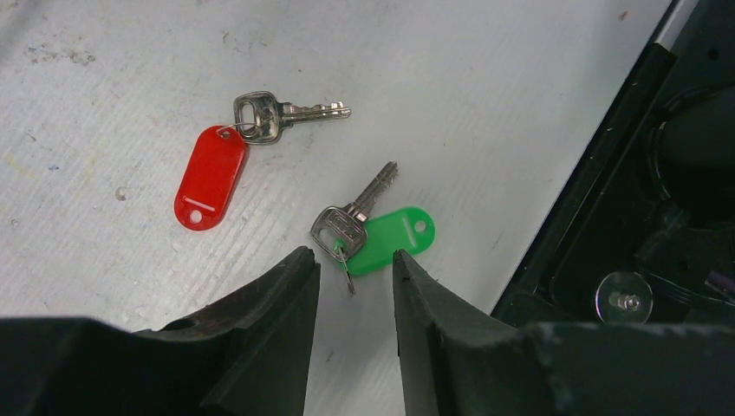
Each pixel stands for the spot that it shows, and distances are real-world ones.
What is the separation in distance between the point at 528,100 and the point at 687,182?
0.080 meters

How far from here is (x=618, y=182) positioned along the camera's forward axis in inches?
7.16

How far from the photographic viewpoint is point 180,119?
0.171m

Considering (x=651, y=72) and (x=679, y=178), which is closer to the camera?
(x=679, y=178)

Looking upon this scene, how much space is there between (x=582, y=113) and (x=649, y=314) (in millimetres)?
105

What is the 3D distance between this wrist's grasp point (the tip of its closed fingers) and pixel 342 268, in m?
0.028

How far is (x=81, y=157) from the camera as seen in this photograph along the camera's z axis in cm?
16.6

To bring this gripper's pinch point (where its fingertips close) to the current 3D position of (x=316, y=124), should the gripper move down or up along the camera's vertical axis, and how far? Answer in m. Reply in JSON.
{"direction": "up", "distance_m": 0.058}

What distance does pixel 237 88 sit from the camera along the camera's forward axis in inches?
6.83

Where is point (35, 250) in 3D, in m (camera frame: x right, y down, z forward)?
(-0.146, 0.017, 0.164)

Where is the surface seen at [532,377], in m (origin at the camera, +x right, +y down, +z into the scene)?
(0.014, 0.013, 0.030)

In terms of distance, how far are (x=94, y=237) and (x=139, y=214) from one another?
0.022 m

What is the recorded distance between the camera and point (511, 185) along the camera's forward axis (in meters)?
0.185

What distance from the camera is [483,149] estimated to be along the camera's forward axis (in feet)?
0.602

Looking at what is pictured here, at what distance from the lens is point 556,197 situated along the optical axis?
0.613 feet

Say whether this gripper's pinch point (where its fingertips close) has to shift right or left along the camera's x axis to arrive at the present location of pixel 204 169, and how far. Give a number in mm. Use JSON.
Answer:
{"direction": "left", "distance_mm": 67}

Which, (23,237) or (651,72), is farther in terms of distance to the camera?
(651,72)

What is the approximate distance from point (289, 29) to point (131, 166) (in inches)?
3.80

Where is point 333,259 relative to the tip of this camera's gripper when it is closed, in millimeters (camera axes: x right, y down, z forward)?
(-10, 5, 26)

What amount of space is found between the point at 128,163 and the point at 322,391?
137mm

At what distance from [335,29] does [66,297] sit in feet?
0.568

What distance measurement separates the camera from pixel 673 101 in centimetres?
18.1

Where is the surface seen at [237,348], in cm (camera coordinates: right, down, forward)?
(-2.1, 2.2, 6.1)

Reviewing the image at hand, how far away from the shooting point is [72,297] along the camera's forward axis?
0.540 feet

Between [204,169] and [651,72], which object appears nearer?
[204,169]
